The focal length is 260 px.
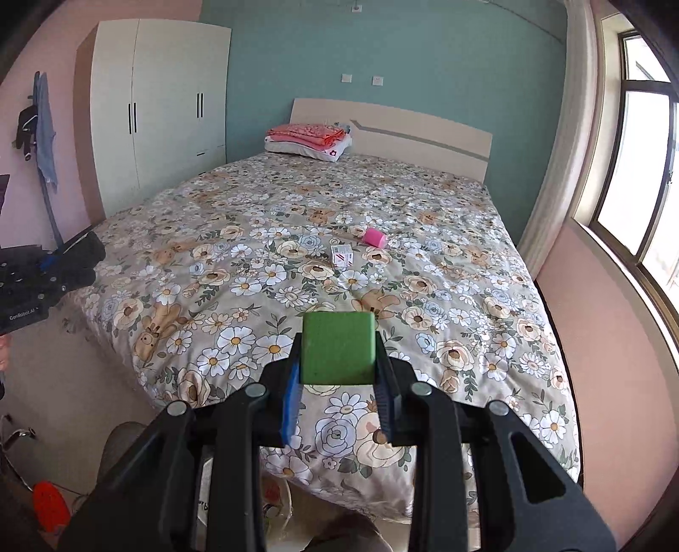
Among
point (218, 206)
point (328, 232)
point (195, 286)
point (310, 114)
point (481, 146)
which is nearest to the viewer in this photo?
point (195, 286)

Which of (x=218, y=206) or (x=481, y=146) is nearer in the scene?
(x=218, y=206)

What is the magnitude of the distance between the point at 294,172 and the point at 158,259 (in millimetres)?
1055

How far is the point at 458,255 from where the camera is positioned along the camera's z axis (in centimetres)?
83.6

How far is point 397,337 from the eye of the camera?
0.516 meters

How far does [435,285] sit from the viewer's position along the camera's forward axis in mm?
678

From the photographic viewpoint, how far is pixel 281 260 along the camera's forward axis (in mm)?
700

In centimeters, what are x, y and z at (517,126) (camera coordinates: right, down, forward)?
(148.1, -124.5, 146.9)

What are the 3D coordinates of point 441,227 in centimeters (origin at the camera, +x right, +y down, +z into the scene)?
(44.3, -21.7, 102.9)

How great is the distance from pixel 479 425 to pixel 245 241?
30.74 inches

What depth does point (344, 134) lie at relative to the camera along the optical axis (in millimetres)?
1871

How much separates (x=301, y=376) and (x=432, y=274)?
27.90 inches

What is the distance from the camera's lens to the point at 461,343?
1.708 feet

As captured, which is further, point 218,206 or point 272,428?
point 218,206

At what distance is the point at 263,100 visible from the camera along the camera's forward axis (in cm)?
211.1

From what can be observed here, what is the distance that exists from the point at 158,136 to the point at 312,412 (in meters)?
2.474

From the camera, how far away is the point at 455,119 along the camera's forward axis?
168.1cm

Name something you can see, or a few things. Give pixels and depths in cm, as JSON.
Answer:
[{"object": "box", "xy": [343, 256], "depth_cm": 69.0}, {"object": "cup", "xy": [376, 237], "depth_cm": 77.6}, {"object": "white wardrobe", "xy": [157, 119], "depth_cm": 154.5}, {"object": "green foam block", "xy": [338, 348], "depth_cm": 10.1}]
